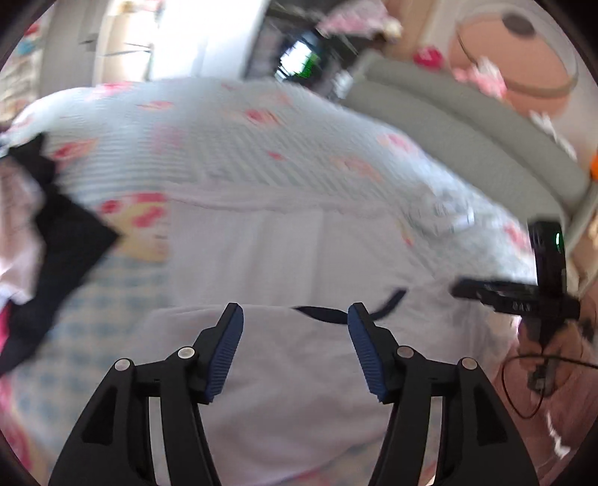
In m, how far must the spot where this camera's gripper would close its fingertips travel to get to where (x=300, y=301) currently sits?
0.084

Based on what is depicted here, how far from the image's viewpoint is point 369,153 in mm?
662

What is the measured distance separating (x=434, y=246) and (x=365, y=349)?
17.06 inches

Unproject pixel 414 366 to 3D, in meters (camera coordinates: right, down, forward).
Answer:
(0.041, 0.040, 0.063)

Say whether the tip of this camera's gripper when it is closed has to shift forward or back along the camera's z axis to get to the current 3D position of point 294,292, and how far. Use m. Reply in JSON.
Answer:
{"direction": "forward", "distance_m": 0.089}

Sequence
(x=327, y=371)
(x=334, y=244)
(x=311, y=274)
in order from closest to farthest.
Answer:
(x=327, y=371), (x=311, y=274), (x=334, y=244)

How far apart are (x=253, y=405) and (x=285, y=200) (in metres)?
0.293

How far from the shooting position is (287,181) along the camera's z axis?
0.407 meters

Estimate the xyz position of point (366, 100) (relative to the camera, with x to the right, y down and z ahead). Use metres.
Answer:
(0.436, -0.873, 1.108)

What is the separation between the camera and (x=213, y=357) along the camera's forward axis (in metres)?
0.072

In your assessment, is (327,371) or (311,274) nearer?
(327,371)

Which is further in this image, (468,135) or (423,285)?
(468,135)

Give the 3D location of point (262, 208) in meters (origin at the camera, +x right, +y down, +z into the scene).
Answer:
(-0.043, -0.055, 0.319)

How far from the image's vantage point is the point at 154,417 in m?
0.095

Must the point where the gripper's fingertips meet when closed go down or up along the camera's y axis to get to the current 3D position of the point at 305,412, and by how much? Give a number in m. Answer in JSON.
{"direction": "down", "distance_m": 0.072}

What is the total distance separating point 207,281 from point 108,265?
11.2 cm

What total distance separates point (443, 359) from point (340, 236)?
21.4 centimetres

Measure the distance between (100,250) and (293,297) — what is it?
21.0 cm

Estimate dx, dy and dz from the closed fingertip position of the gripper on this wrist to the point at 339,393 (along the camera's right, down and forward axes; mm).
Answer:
(34, 71, 10)

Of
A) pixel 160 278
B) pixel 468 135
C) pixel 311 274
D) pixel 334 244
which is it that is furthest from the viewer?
pixel 468 135

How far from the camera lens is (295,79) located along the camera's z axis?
1.700 metres

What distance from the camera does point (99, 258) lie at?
175 mm

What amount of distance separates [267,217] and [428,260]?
11.64 inches

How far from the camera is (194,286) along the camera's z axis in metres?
0.197

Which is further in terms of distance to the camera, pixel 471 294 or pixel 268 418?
pixel 471 294

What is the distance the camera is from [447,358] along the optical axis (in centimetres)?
18.7

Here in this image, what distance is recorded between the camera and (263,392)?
0.124 metres
